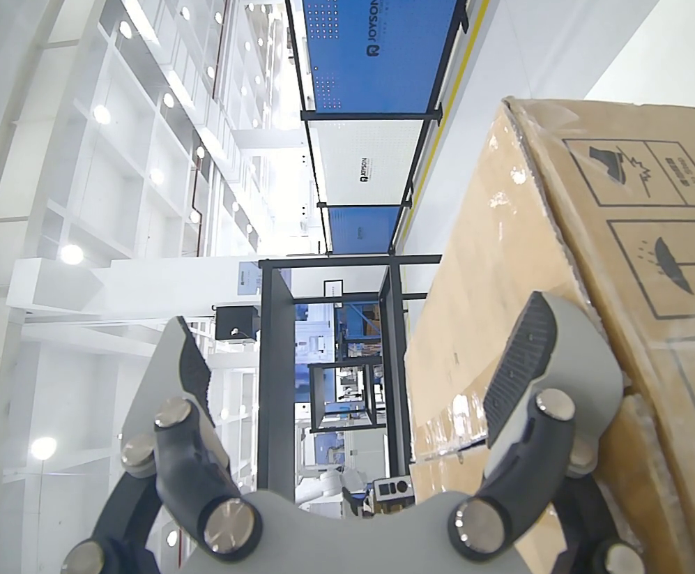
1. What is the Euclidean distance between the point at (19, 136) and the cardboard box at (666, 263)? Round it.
4.3 metres
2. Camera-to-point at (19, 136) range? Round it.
2.9 metres
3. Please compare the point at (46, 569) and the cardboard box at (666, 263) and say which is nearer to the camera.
the cardboard box at (666, 263)
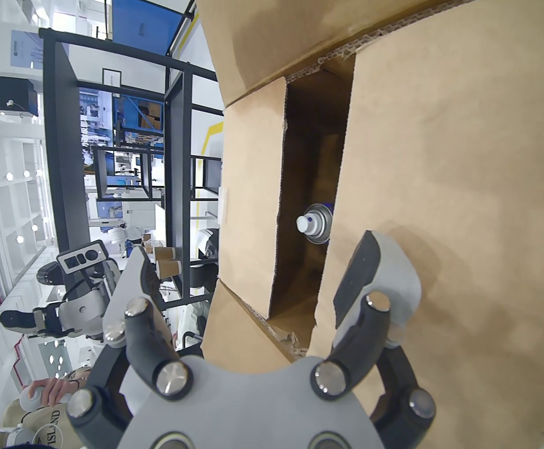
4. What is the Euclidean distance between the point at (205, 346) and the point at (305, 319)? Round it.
0.2 metres
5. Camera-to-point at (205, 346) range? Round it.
0.3 metres
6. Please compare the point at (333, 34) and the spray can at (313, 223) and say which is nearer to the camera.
the point at (333, 34)
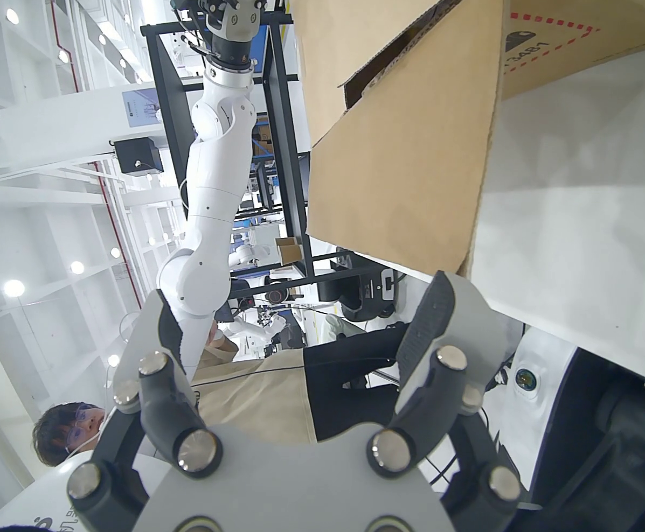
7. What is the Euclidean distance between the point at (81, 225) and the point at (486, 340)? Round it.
5.3 metres
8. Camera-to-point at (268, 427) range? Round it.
0.7 metres
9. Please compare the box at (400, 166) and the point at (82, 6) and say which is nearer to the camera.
the box at (400, 166)
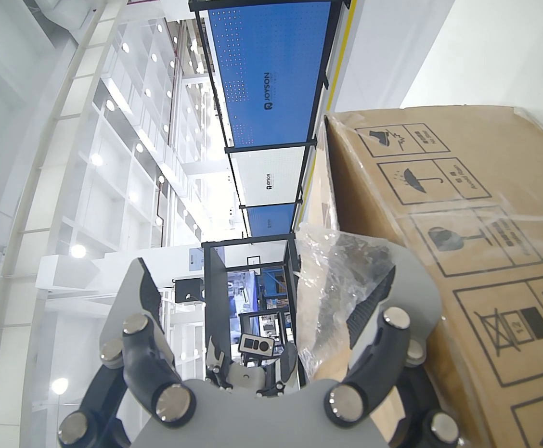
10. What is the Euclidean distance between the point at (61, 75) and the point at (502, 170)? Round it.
5.4 metres
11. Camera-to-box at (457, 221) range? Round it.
0.1 metres
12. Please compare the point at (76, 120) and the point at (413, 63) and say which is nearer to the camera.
the point at (413, 63)
